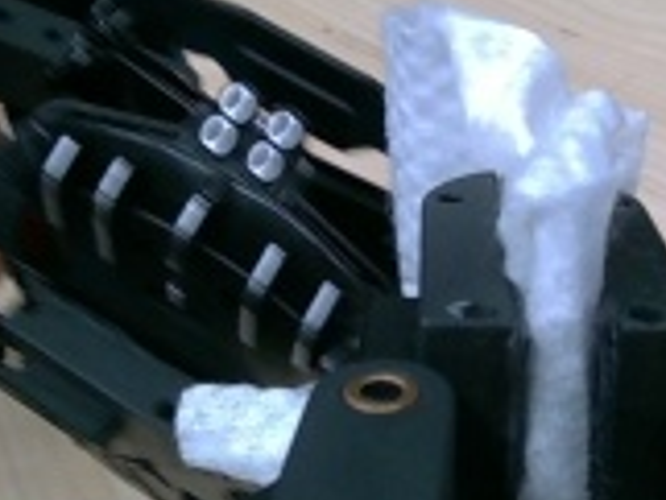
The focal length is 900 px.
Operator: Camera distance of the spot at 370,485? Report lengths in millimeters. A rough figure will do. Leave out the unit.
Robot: 60
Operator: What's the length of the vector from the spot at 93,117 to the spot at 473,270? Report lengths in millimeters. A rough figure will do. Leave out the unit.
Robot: 90
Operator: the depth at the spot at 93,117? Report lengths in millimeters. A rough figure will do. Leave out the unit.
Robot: 151
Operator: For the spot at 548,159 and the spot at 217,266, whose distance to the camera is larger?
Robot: spot at 217,266
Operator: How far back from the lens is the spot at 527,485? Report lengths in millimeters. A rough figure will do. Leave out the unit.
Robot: 81
